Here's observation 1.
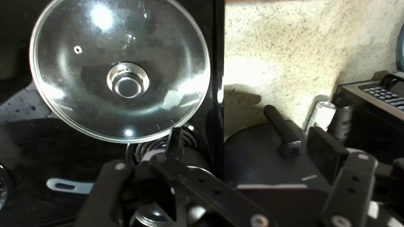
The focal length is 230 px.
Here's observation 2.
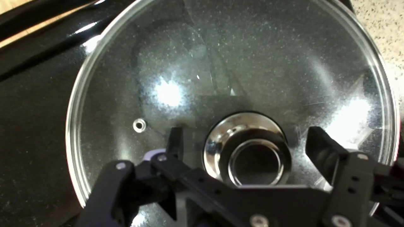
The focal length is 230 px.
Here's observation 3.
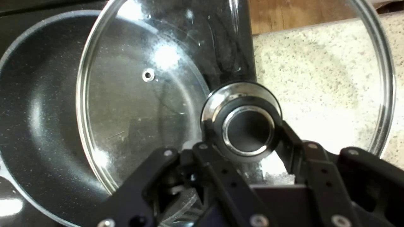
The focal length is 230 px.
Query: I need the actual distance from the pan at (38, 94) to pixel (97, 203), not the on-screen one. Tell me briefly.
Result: Around 15.7 centimeters.
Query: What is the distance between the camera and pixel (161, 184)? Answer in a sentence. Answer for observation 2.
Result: It's about 11.2 centimeters away.
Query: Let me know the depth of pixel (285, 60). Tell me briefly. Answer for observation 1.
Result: Close to 58.5 centimeters.
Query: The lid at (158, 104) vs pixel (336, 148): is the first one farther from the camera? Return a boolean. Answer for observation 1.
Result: true
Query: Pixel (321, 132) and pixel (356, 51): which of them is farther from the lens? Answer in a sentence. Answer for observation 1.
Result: I'd go with pixel (356, 51).
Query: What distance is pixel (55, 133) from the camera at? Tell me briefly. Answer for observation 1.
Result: Depth: 47.6 centimeters.
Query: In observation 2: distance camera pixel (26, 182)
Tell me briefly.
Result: 25.0 centimeters or so.
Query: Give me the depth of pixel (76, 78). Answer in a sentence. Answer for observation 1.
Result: The depth is 37.9 centimeters.
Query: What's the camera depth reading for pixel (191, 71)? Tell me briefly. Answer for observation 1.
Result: About 41.5 centimeters from the camera.
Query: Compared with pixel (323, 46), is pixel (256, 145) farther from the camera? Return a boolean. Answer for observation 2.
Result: false
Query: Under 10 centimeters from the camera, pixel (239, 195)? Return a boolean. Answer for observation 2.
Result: true
